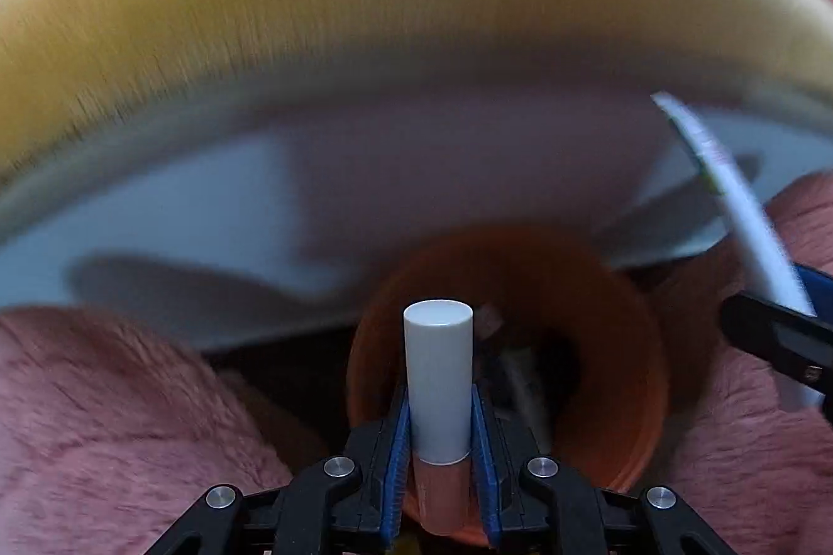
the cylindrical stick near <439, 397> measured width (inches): 0.7
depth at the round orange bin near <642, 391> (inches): 11.3
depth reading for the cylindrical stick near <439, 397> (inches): 4.0
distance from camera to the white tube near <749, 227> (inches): 3.5
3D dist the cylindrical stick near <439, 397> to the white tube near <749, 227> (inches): 4.2
